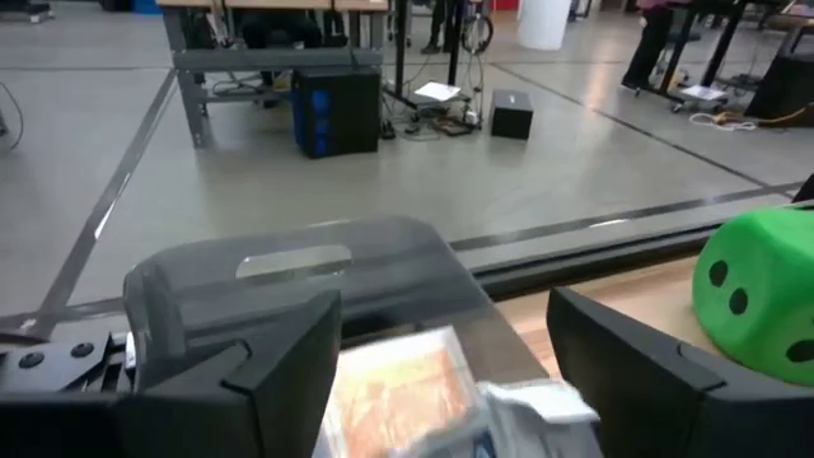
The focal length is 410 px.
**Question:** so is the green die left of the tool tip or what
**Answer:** No

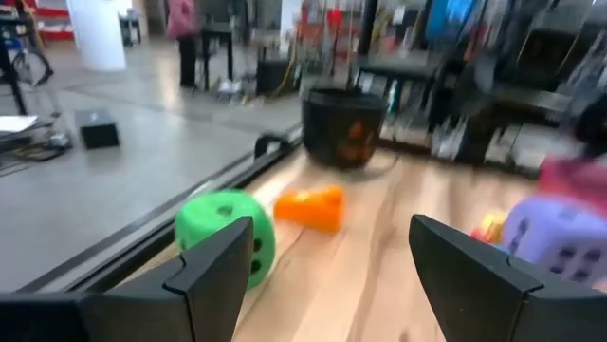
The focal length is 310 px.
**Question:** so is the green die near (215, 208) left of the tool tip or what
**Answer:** Yes

